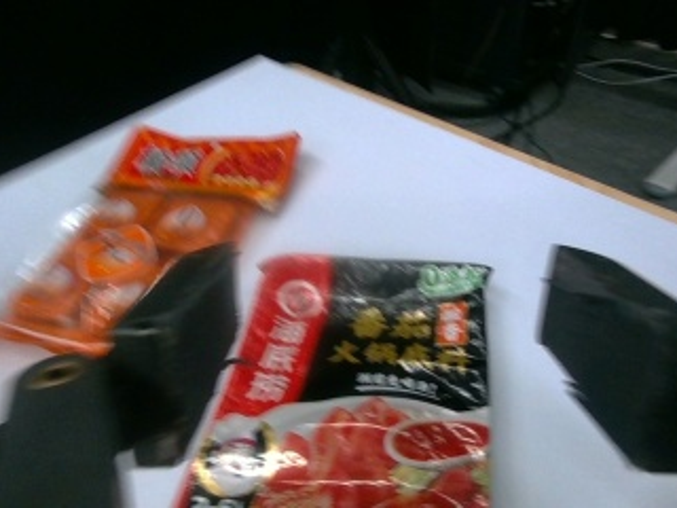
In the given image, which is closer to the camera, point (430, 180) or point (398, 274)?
point (398, 274)

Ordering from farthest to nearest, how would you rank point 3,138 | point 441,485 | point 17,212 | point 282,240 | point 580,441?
point 3,138 > point 17,212 > point 282,240 > point 580,441 > point 441,485

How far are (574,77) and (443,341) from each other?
181.0cm

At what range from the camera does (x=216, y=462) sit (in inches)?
8.66

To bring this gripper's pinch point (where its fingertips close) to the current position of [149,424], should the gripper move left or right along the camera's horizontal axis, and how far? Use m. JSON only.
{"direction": "left", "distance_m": 0.040}

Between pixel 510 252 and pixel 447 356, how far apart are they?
11.7 centimetres

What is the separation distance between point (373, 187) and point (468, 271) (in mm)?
142

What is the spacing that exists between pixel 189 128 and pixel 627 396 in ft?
1.655

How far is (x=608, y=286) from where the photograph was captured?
0.258 ft

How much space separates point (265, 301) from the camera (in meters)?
0.293

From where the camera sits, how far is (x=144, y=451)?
0.074 meters

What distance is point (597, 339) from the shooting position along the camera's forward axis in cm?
7.8

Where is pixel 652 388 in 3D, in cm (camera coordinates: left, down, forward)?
(-4.7, 2.0, 6.7)

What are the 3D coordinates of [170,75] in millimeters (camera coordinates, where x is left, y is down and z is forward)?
(442, -470, 1208)

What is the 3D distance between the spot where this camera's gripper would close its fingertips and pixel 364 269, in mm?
187

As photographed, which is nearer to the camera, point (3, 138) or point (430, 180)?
point (430, 180)

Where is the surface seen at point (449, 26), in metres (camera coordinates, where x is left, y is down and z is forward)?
(-0.336, -0.687, 1.379)

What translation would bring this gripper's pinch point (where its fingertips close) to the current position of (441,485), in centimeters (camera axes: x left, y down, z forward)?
(-3.6, 9.7, 9.2)

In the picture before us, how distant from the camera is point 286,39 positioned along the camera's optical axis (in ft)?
4.714

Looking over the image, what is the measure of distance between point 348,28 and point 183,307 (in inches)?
60.46

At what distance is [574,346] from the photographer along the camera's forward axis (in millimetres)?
85

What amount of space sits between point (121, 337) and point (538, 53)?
1.802m

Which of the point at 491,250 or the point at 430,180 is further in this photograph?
the point at 430,180

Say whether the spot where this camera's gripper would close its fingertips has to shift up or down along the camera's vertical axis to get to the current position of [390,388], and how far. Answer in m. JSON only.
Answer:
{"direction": "down", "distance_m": 0.064}

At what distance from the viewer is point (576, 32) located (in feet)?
4.472

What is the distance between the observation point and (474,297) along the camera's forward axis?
0.908ft

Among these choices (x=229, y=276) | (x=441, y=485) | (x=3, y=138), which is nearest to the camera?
(x=229, y=276)
